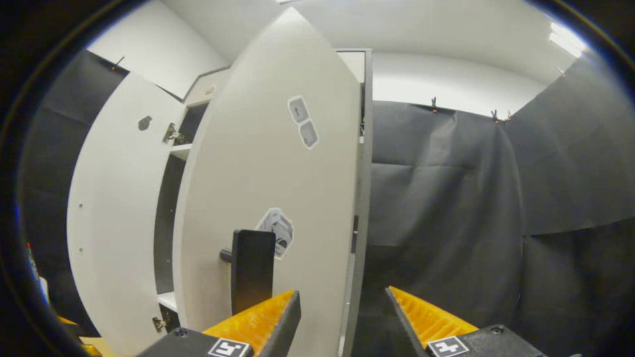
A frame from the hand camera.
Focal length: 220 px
[INFO] the spot at <169, 202> distance from lens: 18.8 inches
[INFO] the spot at <265, 356> distance from lens: 2.2 inches
[INFO] the spot at <451, 223> distance from lens: 28.9 inches
[INFO] the spot at <373, 316> distance from lens: 26.9 inches
[INFO] the spot at <449, 270> distance from lens: 26.2 inches
